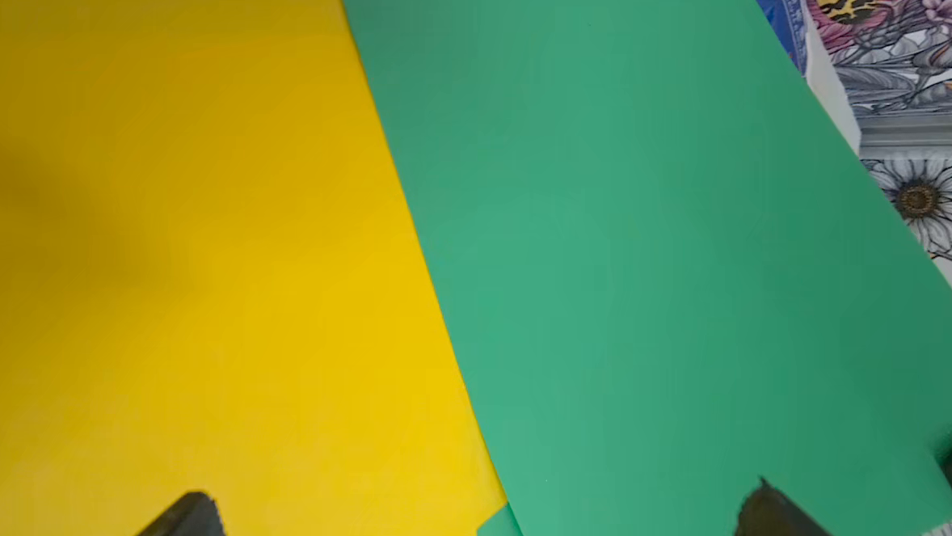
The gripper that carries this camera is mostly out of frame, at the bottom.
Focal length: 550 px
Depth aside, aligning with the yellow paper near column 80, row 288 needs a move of 9.1 cm to the left and 2.0 cm up.
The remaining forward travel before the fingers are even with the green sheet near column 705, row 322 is 12.0 cm.
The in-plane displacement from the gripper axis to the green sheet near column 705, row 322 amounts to 9.0 cm to the right and 4.9 cm down.
